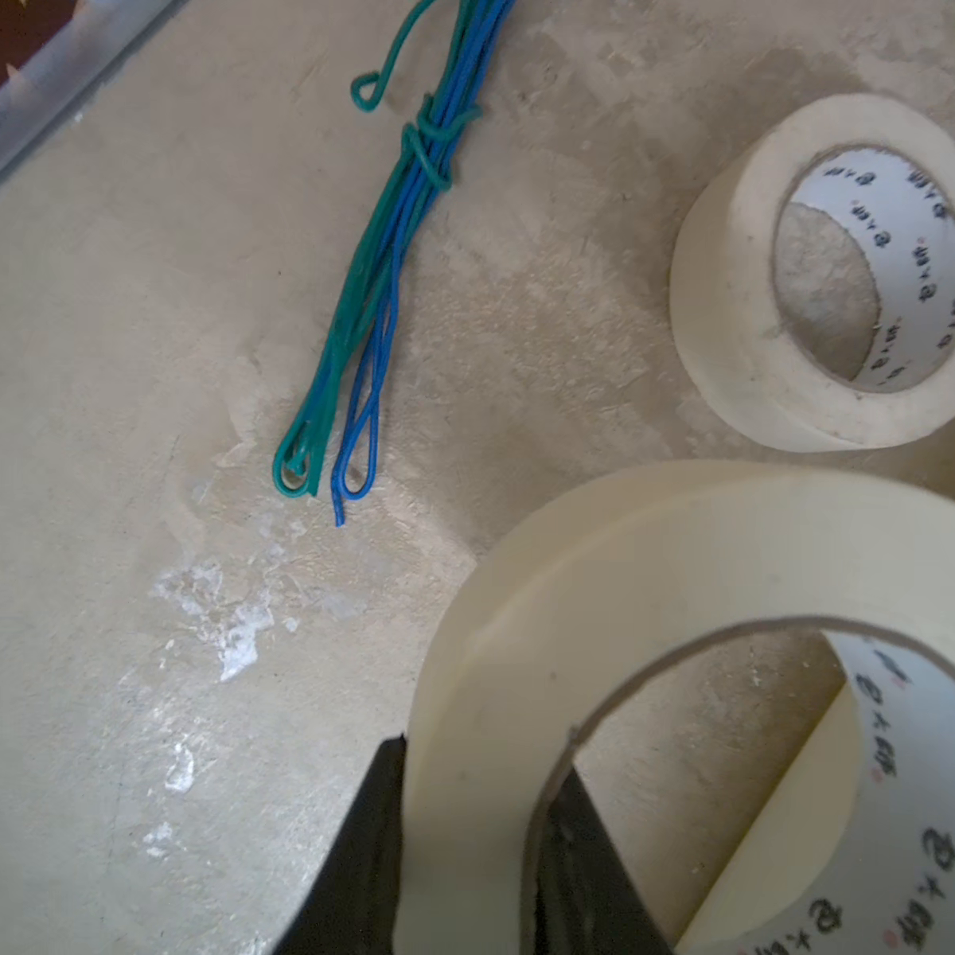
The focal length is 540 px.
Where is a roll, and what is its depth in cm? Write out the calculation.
Location: (855, 157)
Endpoints: (737, 160), (952, 417)
Span in the image = √((952 - 737)² + (417 - 160)²) = 335 px
Actual span ≈ 11.3 cm
Distance from the camera = focal length · actual span / span in the image = 540 · 11.3 / 335 = 18.2 cm
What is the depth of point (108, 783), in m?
0.179
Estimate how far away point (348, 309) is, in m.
0.178
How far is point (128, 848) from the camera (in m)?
0.180
